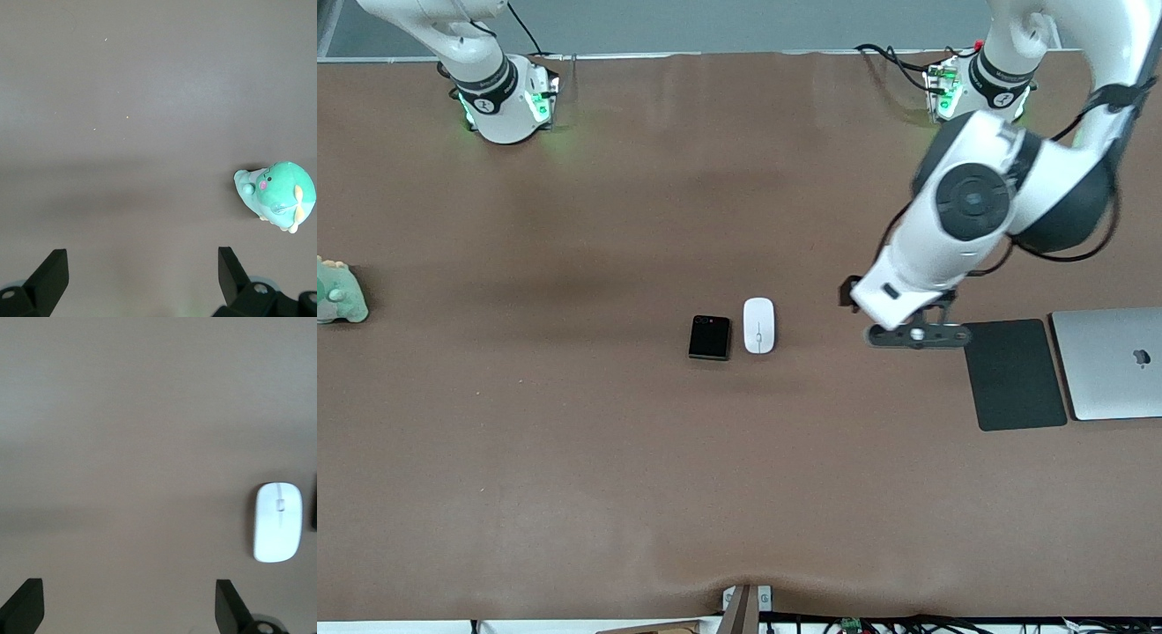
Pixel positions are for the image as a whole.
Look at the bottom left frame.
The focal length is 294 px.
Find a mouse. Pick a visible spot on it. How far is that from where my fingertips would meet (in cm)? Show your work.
Where the fingertips would meet: pixel (129, 595), depth ~ 16.4 cm
Mouse: pixel (278, 523), depth ~ 37.4 cm
Ahead = object depth - fingertip depth = 37.4 - 16.4 = 21.0 cm
Right of the fingertips ~ 17.7 cm
Down from the fingertips ~ -1.3 cm
Distance = sqrt(ahead**2 + right**2 + down**2) = sqrt(21.0**2 + 17.7**2 + (-1.3)**2) = 27.5 cm
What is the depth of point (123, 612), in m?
0.433
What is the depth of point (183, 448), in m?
0.376
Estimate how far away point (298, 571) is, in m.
0.416
